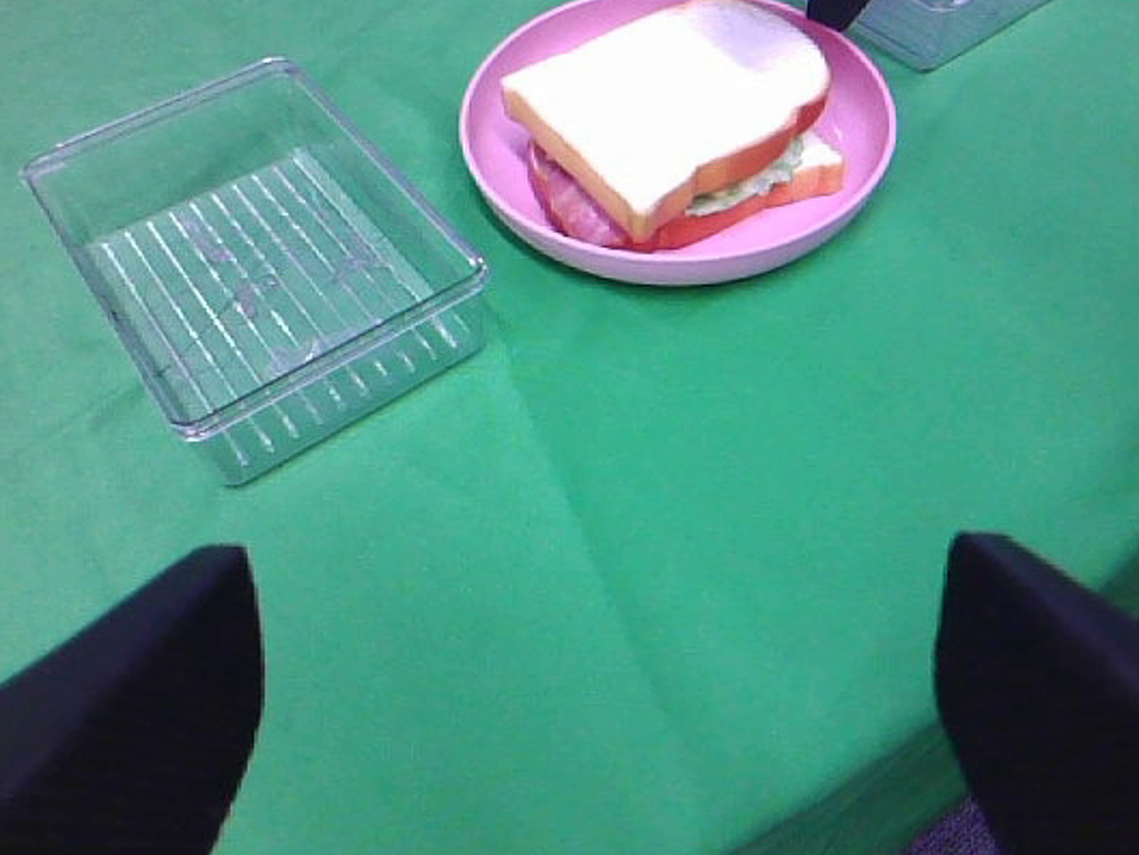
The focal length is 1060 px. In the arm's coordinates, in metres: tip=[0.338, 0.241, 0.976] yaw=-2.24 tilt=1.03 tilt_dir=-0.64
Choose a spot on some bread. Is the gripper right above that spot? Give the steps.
Bread: pixel (677, 102)
Going straight down, the gripper lands: below the picture
Offset right in the picture ≈ 0.035 m
Offset up in the picture ≈ 0.336 m
Picture right, in the arm's axes = (cos(yaw), sin(yaw)) = (cos(-2.24), sin(-2.24)) = (-0.620, -0.784)
Picture up, in the arm's axes = (-sin(yaw), cos(yaw)) = (0.784, -0.620)
Move = offset right × picture right + offset up × picture up = 0.035 × (-0.620, -0.784) + 0.336 × (0.784, -0.620) = (0.242, -0.236) m
Goal = tip + move = (0.338, 0.241) + (0.242, -0.236) = (0.580, 0.005) m
Distance to move = √(0.242² + (-0.236)²) = 0.338 m
Lined up (within 0.02 m)? 0.338 ≥ 0.02, so no
